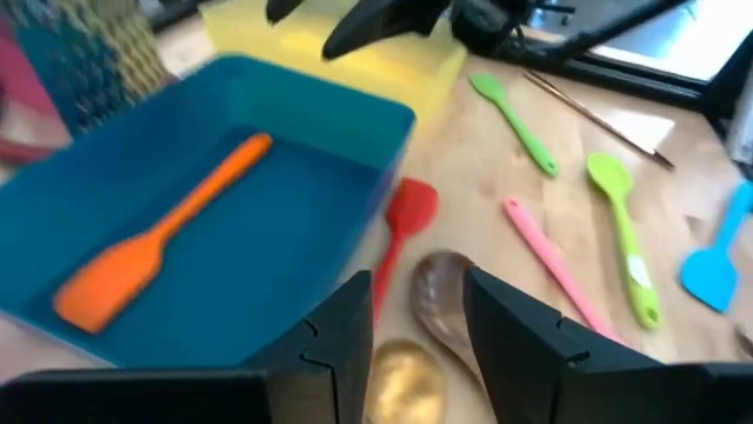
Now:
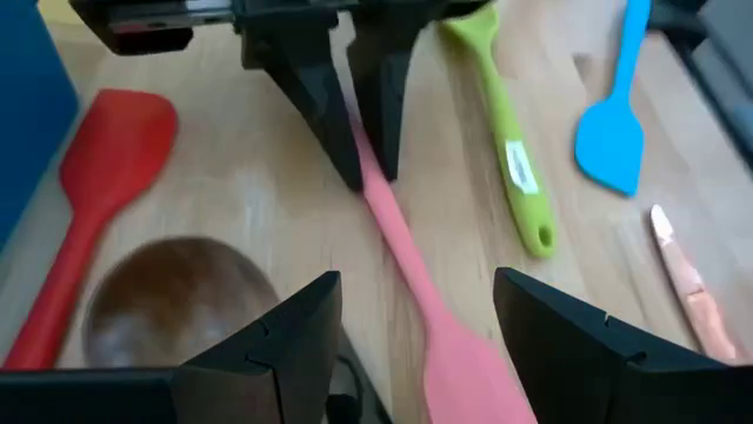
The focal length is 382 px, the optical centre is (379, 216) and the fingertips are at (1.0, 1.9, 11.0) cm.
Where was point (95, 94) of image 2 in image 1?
[402, 178]
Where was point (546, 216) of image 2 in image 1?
[654, 303]
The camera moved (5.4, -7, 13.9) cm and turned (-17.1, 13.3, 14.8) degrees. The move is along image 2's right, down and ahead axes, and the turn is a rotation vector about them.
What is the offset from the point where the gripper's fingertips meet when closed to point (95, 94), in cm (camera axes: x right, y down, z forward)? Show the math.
Match in image 1: (402, 178)
Lens distortion: small
Without the rotation = (402, 178) rotated by (17.1, -13.3, -14.8) degrees = (284, 62)
Disparity in x = 284 - 95 = 189 px
Pixels from centre = 284 - 379 = -95 px
Depth = (focal length * move right - pixels from centre * move ahead) / disparity = (382 * 5.4 - (-95) * 13.9) / 189 = (2062.8 - (-1320.5)) / 189 = 3383.3 / 189 = 17.9 cm
Right of the camera: about -13.5 cm
Down from the camera: about -5.8 cm
From the fingertips = (right, down, depth) - fingertips = (-13.5, -5.8, 17.9) - (1.0, 1.9, 11.0) = (-14.5, -7.7, 6.9) cm
If I closed now, would that point be between the fingertips? no
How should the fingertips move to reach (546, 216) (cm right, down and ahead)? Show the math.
Match in image 1: (654, 303)
Lens distortion: small
Without the rotation = (654, 303) rotated by (17.1, -13.3, -14.8) degrees = (535, 131)
Disparity in y = 131 - 216 = -85 px
Pixels from centre = 131 - 216 = -85 px
Depth = (focal length * move down - pixels from centre * move ahead) / disparity = (382 * (-7) - (-85) * 13.9) / (-85) = (-2674 - (-1181.5)) / (-85) = -1492.5 / (-85) = 17.6 cm
Right of the camera = (x - centre x) * depth / focal length = (546 - 379) * 17.6 / 382 = 7.7 cm
Down from the camera = (y - centre y) * depth / focal length = (216 - 216) * 17.6 / 382 = 0.0 cm
From the fingertips = (right, down, depth) - fingertips = (7.7, 0.0, 17.6) - (1.0, 1.9, 11.0) = (6.7, -1.9, 6.6) cm
If I closed now, would that point be between the fingertips? no
